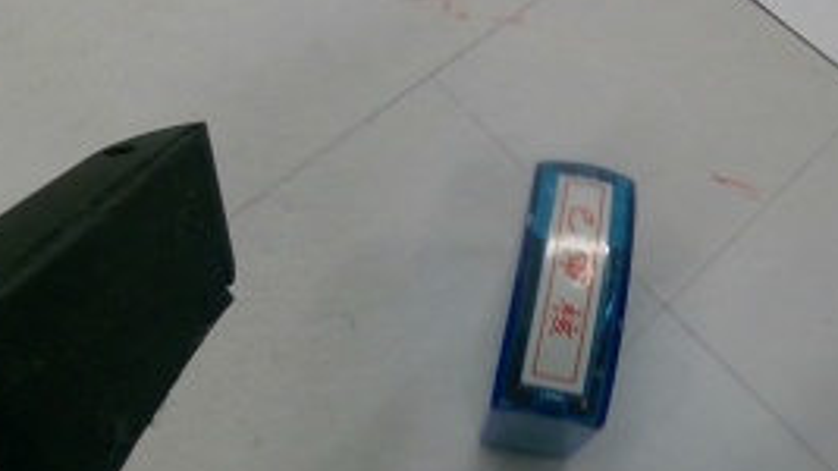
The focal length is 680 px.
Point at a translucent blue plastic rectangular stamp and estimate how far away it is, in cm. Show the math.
Location: (569, 281)
Edges: (513, 299), (624, 321)
Apparent size = sqrt((624 - 513)^2 + (321 - 299)^2) = 113 px
Physical size ≈ 1.9 cm
Depth = focal length * physical size / apparent size = 680 * 1.9 / 113 = 11.4 cm
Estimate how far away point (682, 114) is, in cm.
19.5
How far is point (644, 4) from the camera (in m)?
0.210
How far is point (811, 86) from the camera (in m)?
0.202
